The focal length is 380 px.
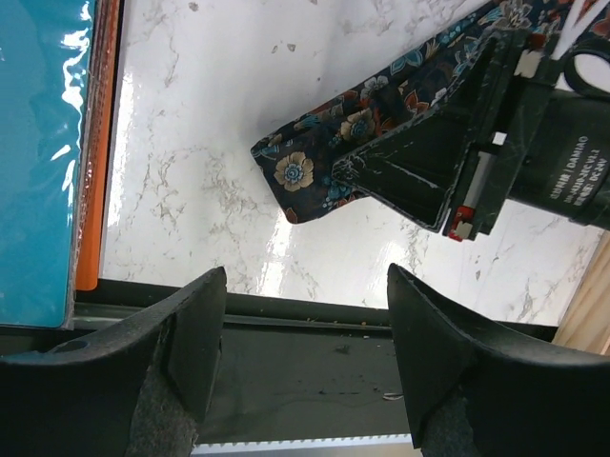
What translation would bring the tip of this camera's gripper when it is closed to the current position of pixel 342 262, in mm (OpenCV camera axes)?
(29, 8, 165)

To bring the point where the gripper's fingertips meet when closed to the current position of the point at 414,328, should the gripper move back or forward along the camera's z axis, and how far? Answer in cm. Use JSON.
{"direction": "back", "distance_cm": 3.7}

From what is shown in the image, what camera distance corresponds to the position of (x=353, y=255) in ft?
1.032

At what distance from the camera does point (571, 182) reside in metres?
0.163

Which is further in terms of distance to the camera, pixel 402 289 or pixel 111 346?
pixel 402 289

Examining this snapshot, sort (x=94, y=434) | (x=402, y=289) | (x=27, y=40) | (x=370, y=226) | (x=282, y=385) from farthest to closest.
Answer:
1. (x=282, y=385)
2. (x=370, y=226)
3. (x=27, y=40)
4. (x=402, y=289)
5. (x=94, y=434)

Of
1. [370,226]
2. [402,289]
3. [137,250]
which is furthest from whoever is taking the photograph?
[370,226]

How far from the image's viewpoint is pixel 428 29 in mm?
271

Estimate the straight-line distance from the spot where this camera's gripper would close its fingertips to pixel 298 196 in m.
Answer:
0.100

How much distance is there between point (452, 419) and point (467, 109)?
142 mm

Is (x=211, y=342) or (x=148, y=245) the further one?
(x=148, y=245)

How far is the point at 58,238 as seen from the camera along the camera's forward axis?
20.9 centimetres

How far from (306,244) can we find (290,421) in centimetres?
17.4

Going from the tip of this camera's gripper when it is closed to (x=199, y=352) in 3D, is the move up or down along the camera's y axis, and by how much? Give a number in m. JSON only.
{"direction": "down", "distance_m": 0.019}

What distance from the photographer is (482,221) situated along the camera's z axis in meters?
0.179

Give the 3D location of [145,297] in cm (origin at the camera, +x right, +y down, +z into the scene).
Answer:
(-12.2, 5.0, 27.4)

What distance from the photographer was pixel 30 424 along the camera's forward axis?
0.050 metres

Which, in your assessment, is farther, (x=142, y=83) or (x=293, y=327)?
(x=293, y=327)

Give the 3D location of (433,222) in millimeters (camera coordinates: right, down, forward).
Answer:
(66, -4, 202)

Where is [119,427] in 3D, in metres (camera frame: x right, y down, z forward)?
(-0.034, 0.036, 0.067)

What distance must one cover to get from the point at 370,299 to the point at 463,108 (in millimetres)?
200

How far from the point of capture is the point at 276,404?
0.335 metres

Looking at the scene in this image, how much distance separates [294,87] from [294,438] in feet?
1.028

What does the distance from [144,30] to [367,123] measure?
0.488 ft

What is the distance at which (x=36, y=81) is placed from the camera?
180mm

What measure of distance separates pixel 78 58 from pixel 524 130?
21.0 centimetres

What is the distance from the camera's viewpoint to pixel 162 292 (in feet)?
0.910
